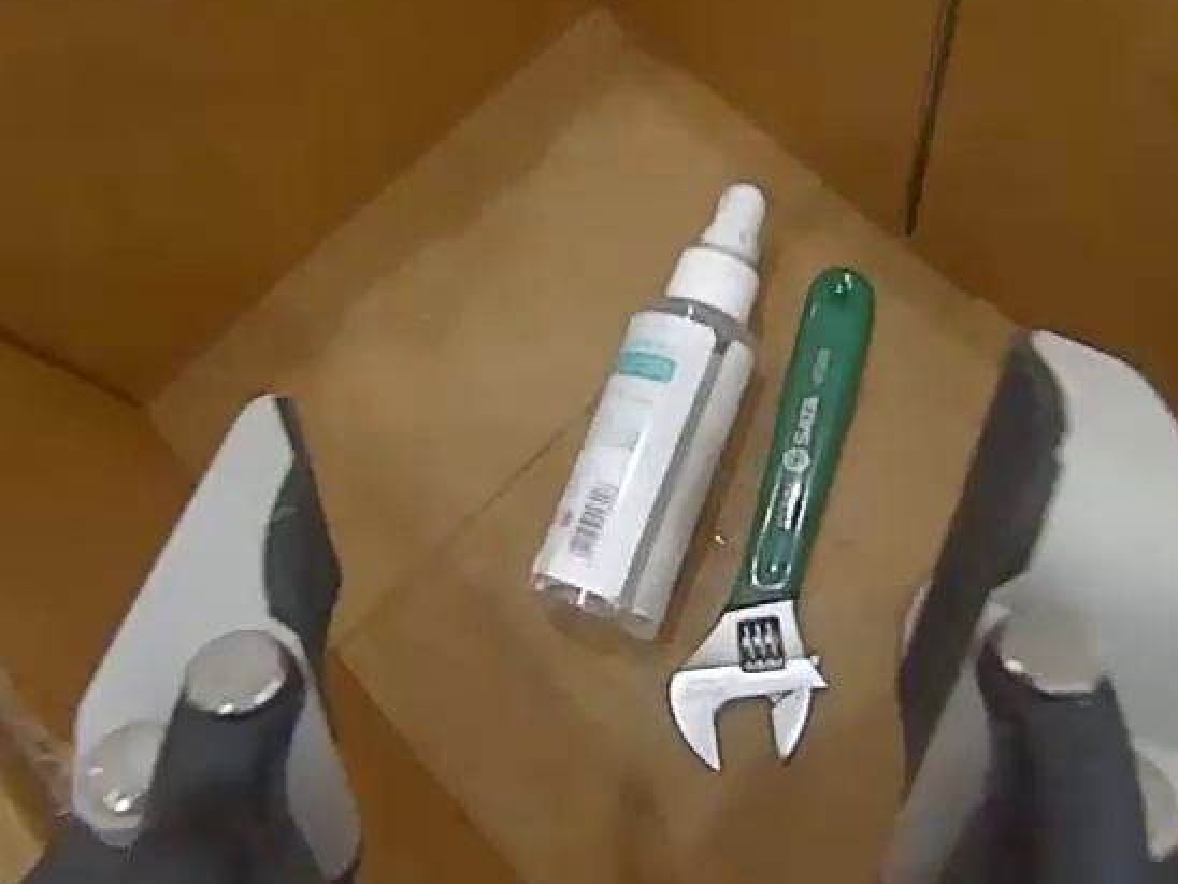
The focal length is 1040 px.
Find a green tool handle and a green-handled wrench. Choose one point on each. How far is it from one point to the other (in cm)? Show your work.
Green tool handle: at (835, 310), depth ≈ 31.8 cm
Green-handled wrench: at (749, 659), depth ≈ 29.7 cm
Gap across the image ≈ 10.6 cm
Depth gap = 31.8 - 29.7 = 2.1 cm
Straight-line distance = √(gap across the image² + depth gap²) = √(10.6² + 2.1²) = 10.8 cm
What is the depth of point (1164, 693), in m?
0.087
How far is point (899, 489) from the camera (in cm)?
31.0
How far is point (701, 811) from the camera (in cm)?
29.2
